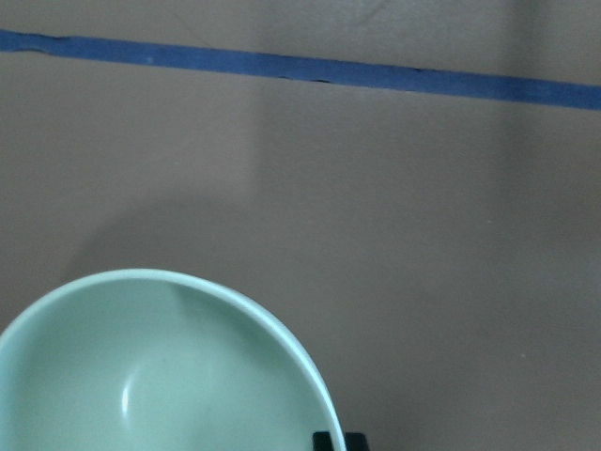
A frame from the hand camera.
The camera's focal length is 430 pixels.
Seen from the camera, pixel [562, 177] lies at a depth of 18.0 cm.
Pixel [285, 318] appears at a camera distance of 19.2 cm.
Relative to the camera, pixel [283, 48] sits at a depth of 18.8 cm.
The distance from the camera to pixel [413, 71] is 18.4 cm.
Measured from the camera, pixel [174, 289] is 17.5 cm away.
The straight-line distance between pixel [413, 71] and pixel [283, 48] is 5.7 cm.
